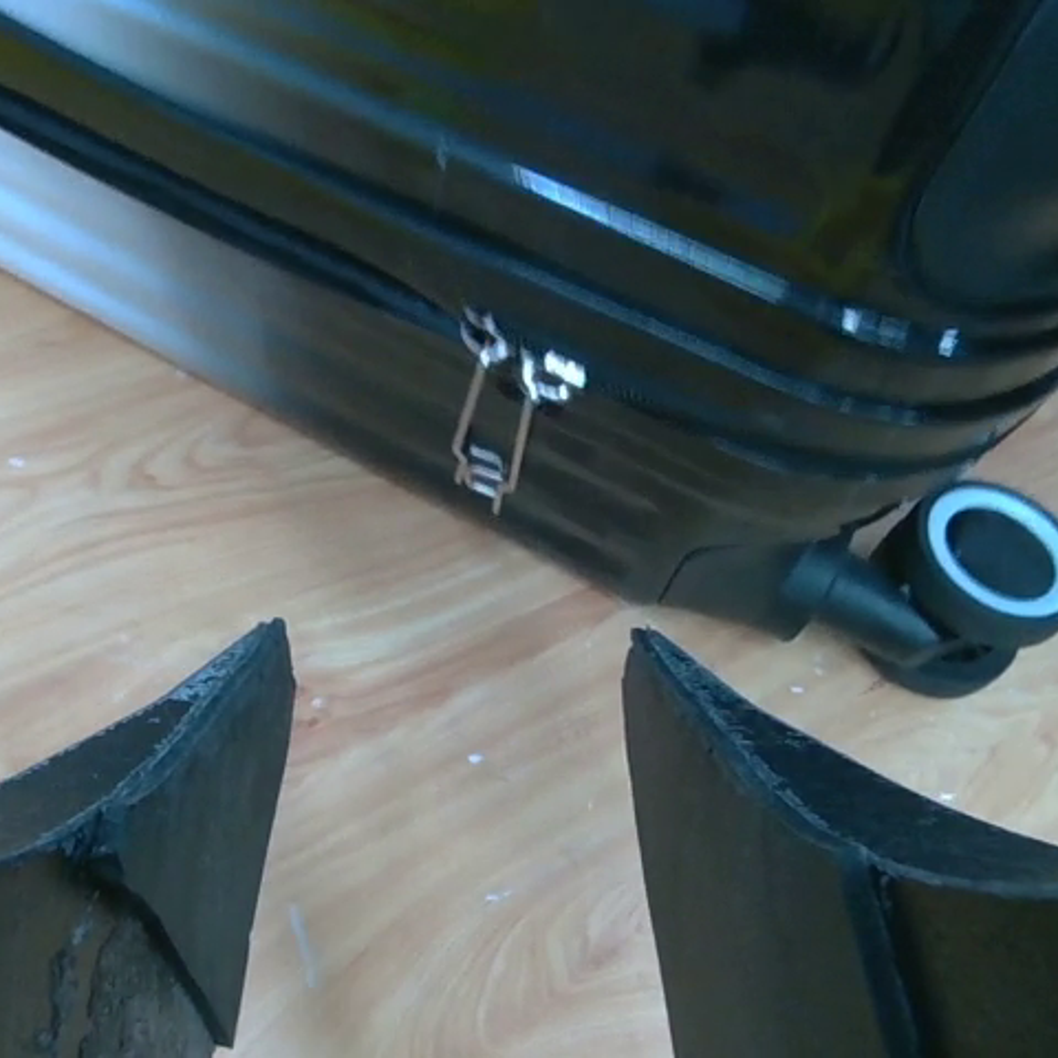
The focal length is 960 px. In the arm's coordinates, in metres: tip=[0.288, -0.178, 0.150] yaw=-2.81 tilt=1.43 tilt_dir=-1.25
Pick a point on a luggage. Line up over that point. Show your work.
Luggage: pixel (660, 263)
Going straight down, the gripper lands at: (430, 855)
Error right in the image: about 0.035 m
Error up in the image: about 0.072 m
Image right, in the arm's axes = (cos(yaw), sin(yaw)) = (cos(-2.81), sin(-2.81)) = (-0.946, -0.326)
Image up, in the arm's axes = (-sin(yaw), cos(yaw)) = (0.326, -0.946)
Move = error right * image right + error up * image up = 0.035 * (-0.946, -0.326) + 0.072 * (0.326, -0.946) = (-0.010, -0.080) m
New position = tip + move = (0.288, -0.178) + (-0.010, -0.080) = (0.278, -0.258) m
Length of the move = sqrt((-0.010)^2 + (-0.080)^2) = 0.081 m
Already lined up (within 0.02 m)? 0.081 >= 0.02, so no
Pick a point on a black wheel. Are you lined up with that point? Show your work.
Black wheel: pixel (984, 560)
Going straight down, the gripper lands at: (430, 855)
Error right in the image: about 0.154 m
Error up in the image: about 0.072 m
Image right, in the arm's axes = (cos(yaw), sin(yaw)) = (cos(-2.81), sin(-2.81)) = (-0.946, -0.326)
Image up, in the arm's axes = (-sin(yaw), cos(yaw)) = (0.326, -0.946)
Move = error right * image right + error up * image up = 0.154 * (-0.946, -0.326) + 0.072 * (0.326, -0.946) = (-0.122, -0.118) m
New position = tip + move = (0.288, -0.178) + (-0.122, -0.118) = (0.166, -0.296) m
Length of the move = sqrt((-0.122)^2 + (-0.118)^2) = 0.170 m
Lined up (within 0.02 m)? 0.170 >= 0.02, so no
